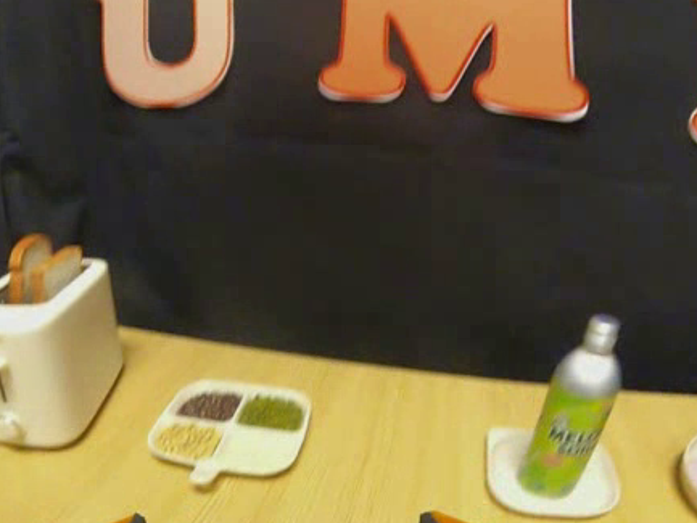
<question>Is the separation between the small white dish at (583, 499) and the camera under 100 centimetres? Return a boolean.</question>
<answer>True</answer>
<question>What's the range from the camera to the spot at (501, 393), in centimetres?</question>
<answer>64 centimetres from the camera.</answer>
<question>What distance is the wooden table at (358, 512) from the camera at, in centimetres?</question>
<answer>That's 41 centimetres.</answer>
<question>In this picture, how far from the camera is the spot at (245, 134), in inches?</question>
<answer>Roughly 29 inches.</answer>
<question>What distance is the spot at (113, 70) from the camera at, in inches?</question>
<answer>Close to 30 inches.</answer>
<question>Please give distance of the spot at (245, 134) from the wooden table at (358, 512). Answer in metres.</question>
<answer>About 0.60 metres, straight-line.</answer>
